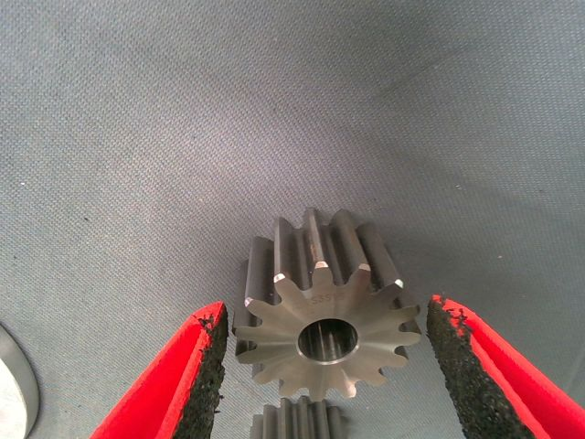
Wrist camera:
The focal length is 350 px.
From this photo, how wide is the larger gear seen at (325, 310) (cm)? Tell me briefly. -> The larger gear seen at (325, 310) measures 3.8 cm across.
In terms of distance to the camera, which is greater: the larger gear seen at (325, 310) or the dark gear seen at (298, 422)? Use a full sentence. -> Given the larger gear seen at (325, 310) and the dark gear seen at (298, 422), the farther one from the lens is the dark gear.
